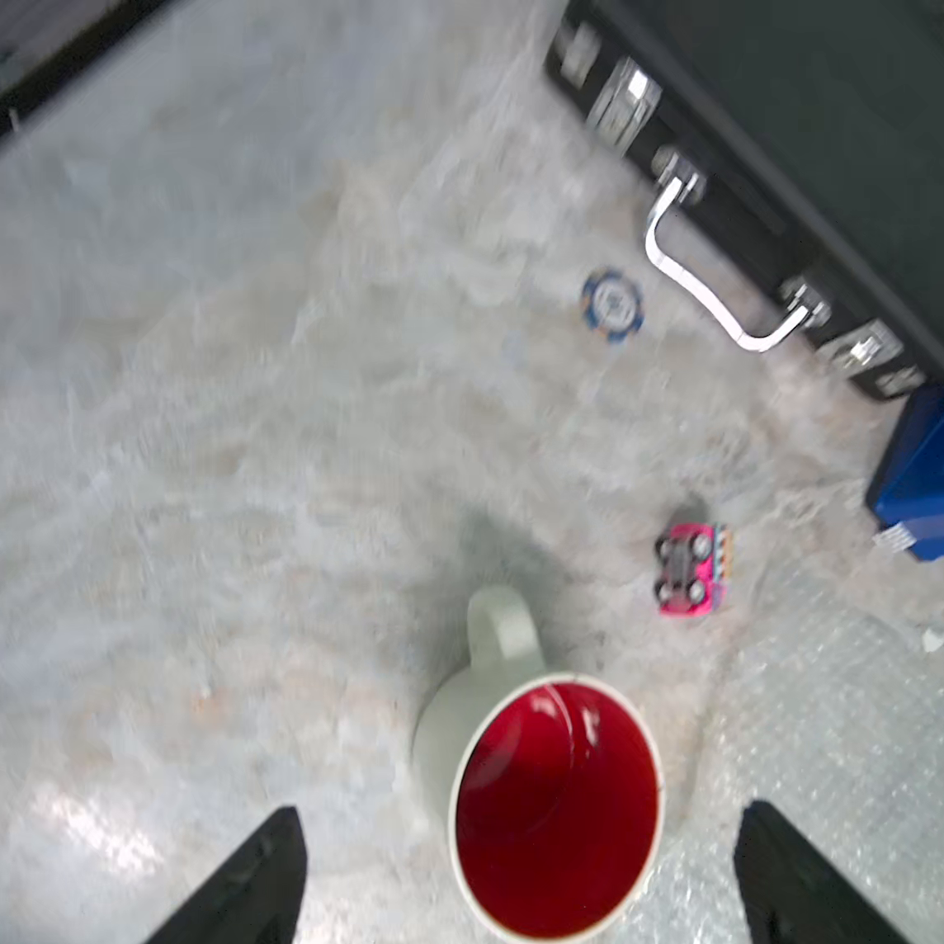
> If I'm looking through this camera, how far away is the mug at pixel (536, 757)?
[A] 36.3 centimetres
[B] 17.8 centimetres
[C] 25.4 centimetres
[C] 25.4 centimetres
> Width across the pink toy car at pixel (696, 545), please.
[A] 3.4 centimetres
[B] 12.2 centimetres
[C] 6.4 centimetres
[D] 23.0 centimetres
[A] 3.4 centimetres
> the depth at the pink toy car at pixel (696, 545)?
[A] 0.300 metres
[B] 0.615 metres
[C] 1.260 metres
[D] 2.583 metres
[A] 0.300 metres
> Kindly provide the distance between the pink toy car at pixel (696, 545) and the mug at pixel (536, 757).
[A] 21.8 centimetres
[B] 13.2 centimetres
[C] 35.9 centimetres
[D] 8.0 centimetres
[B] 13.2 centimetres
